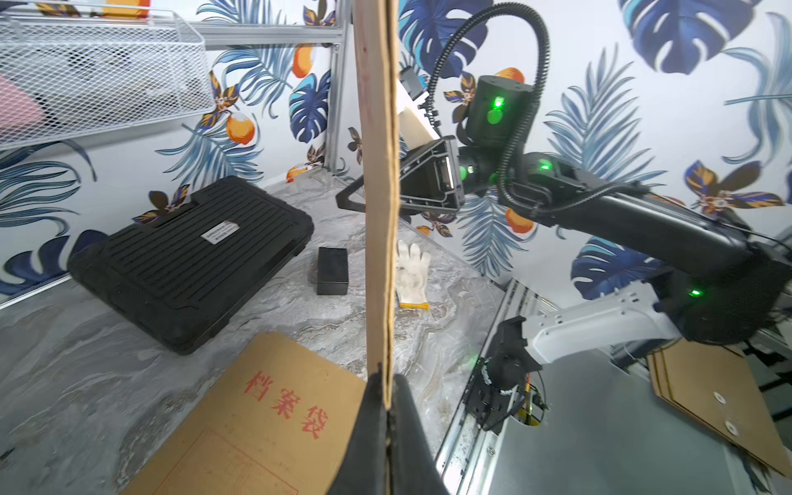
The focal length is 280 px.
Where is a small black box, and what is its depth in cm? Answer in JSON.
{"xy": [334, 270], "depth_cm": 63.8}
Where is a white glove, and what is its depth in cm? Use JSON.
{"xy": [411, 262], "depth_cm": 76.3}
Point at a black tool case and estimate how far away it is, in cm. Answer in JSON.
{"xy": [177, 270], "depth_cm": 50.8}
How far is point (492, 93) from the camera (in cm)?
28.6
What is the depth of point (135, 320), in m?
0.459
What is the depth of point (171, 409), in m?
0.429
